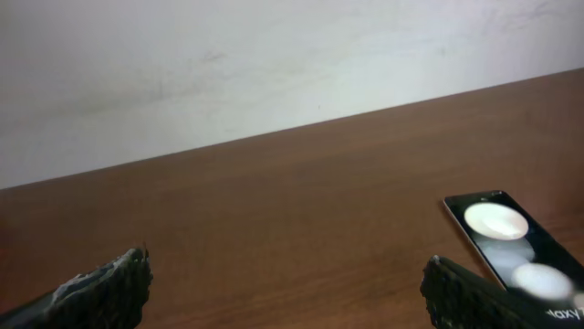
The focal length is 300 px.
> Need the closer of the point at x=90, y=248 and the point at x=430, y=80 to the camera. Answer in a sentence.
The point at x=90, y=248 is closer.
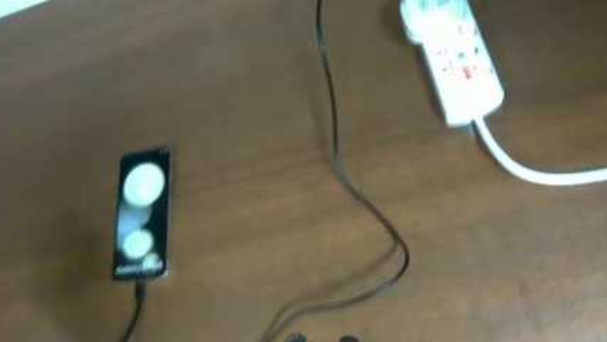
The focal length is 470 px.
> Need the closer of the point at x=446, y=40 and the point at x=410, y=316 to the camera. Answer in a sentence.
The point at x=410, y=316 is closer.
